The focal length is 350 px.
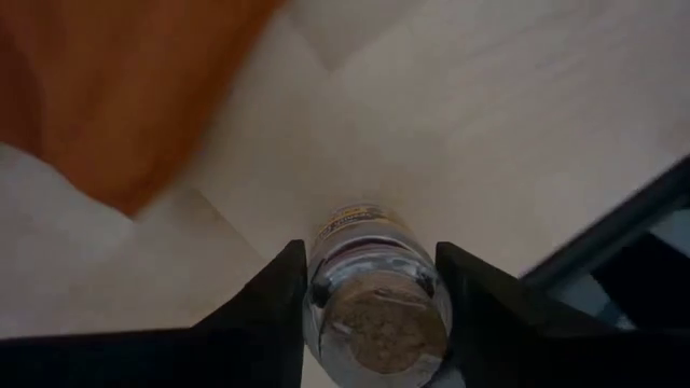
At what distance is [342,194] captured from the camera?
13.4 cm

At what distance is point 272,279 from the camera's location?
77 mm

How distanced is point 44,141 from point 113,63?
0.033 meters

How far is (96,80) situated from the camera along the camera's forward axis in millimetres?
100

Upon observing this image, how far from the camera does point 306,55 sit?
0.117m

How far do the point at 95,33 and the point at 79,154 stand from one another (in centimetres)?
3.5

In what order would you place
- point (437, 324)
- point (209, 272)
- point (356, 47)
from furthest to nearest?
point (209, 272) → point (356, 47) → point (437, 324)

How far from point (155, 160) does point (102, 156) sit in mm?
14

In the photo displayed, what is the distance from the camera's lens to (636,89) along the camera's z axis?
13.4 cm

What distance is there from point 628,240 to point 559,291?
0.037 meters

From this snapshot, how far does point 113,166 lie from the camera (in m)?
0.106

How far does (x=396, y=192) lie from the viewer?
0.136m

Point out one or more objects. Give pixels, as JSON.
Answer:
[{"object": "small clear spice jar", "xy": [376, 296]}]

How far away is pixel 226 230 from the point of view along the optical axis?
13.3cm

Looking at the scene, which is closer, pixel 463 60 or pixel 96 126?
pixel 96 126

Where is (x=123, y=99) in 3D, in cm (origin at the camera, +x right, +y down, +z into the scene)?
(-6.6, -2.9, 10.2)

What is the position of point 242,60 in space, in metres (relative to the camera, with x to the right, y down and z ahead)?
(-0.034, -0.044, 0.113)

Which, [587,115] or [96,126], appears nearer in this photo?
[96,126]
